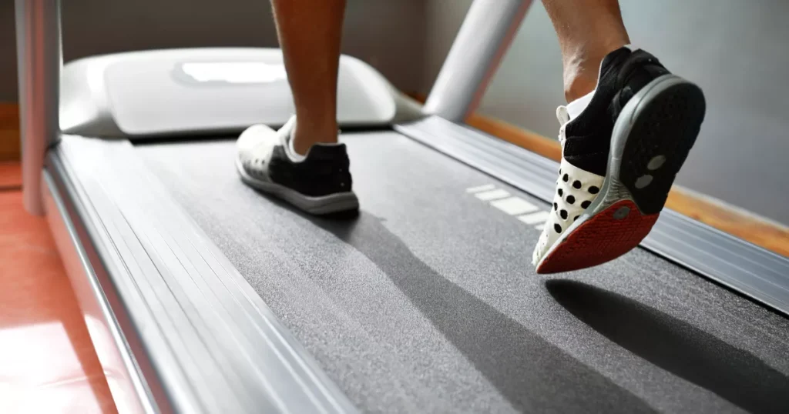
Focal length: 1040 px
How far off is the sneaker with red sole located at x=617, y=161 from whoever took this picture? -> around 1.086 m
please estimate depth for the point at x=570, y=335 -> around 1.157 m
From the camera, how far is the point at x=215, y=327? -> around 1.108 m
